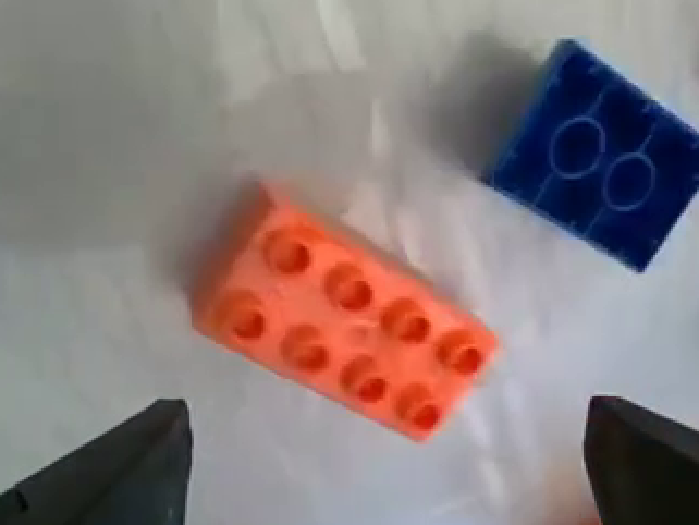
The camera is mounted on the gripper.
Would a 0.075 metres slot accommodate the blue square block widthwise? Yes
How far back from the lens is the long orange brick? No need to be exact. Use a full sentence. The picture puts the long orange brick at a depth of 0.15 metres.
